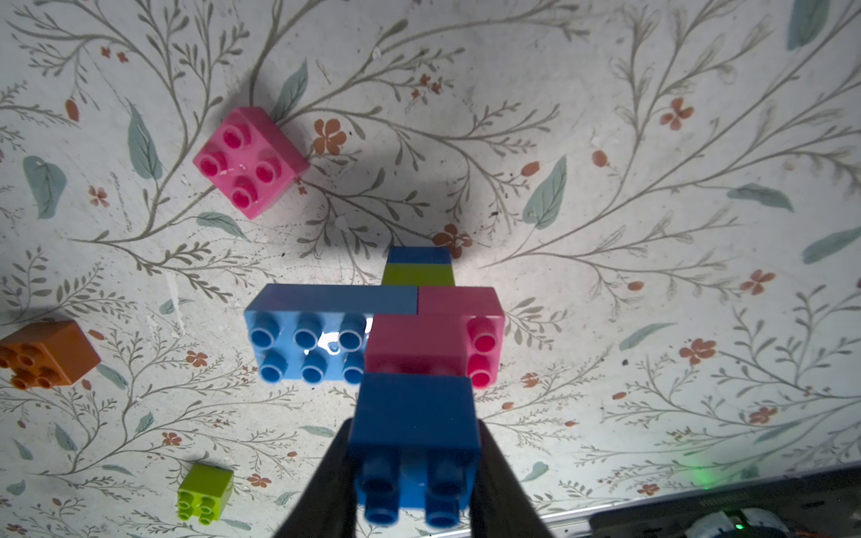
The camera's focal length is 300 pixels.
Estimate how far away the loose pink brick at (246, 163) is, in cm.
12.7
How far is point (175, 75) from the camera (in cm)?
13.1
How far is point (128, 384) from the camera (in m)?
0.209
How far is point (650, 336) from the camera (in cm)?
17.8
